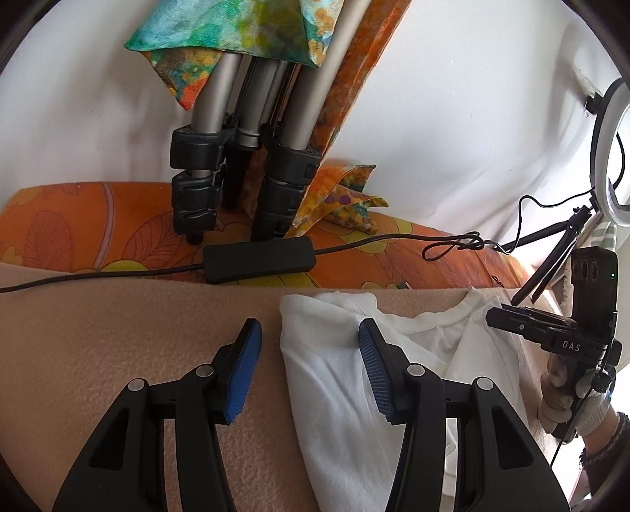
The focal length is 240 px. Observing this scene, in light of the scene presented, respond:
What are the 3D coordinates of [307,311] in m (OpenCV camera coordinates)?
(-0.001, 0.025, 0.119)

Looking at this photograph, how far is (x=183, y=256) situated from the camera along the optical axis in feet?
0.458

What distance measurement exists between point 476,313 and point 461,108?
0.188 m

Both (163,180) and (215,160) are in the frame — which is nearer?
(215,160)

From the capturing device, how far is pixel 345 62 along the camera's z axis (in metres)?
0.088

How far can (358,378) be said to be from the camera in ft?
0.366

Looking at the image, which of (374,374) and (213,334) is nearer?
(374,374)

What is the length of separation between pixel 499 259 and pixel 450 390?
1.300 ft

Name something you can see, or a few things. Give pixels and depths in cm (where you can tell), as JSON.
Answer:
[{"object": "beige blanket", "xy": [117, 347], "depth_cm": 9.0}, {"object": "folded tripod", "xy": [244, 166], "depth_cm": 14.9}, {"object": "white T-shirt", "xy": [338, 378], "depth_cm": 10.8}, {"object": "black power adapter", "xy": [258, 259], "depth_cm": 14.4}, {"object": "ring light", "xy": [605, 149]}]

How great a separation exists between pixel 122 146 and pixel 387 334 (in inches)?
9.55

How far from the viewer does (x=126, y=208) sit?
0.479 feet

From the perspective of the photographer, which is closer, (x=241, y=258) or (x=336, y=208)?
(x=241, y=258)

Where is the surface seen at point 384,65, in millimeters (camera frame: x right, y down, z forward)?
(52, -138, 122)

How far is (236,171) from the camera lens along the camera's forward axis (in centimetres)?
14.9

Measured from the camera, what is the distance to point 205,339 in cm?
11.3

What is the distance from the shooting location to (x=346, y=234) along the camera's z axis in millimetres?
204

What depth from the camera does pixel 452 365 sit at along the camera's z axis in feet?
0.450

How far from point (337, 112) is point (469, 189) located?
8.44 inches
